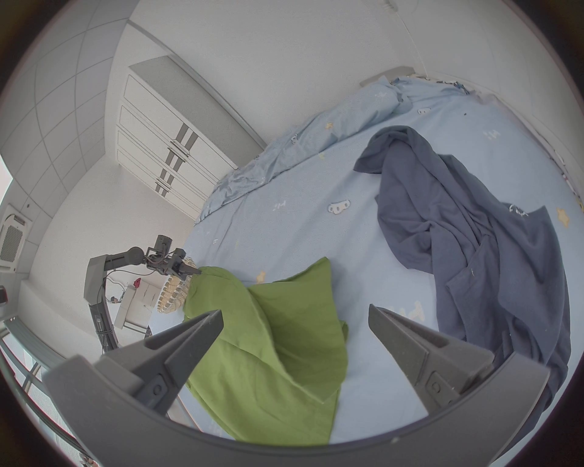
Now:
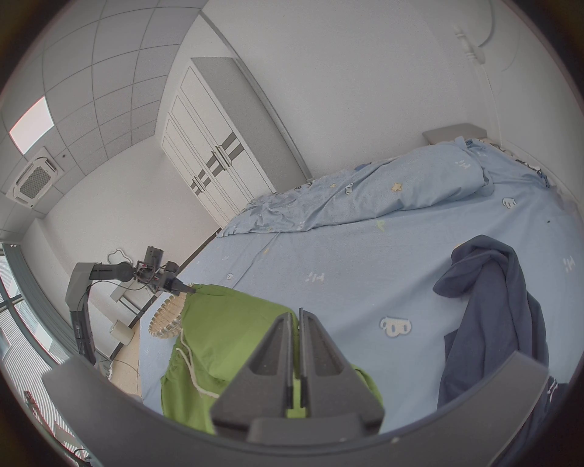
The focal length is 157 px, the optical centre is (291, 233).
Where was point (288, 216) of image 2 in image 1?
[251, 178]
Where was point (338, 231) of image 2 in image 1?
[291, 172]
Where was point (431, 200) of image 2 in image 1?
[357, 127]
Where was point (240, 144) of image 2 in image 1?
[193, 132]
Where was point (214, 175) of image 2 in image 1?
[176, 170]
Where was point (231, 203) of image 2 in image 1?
[199, 192]
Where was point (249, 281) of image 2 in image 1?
[231, 234]
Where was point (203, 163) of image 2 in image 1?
[162, 162]
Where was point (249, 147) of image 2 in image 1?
[203, 132]
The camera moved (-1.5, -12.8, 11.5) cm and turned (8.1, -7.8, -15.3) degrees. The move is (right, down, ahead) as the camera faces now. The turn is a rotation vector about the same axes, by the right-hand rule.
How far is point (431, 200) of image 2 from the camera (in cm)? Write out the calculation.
In image 1: (357, 127)
Lens distortion: too large to triangulate
Depth ~ 33.0 cm
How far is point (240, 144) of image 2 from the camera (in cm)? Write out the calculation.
In image 1: (193, 132)
Lens distortion: too large to triangulate
Depth ~ 119.1 cm
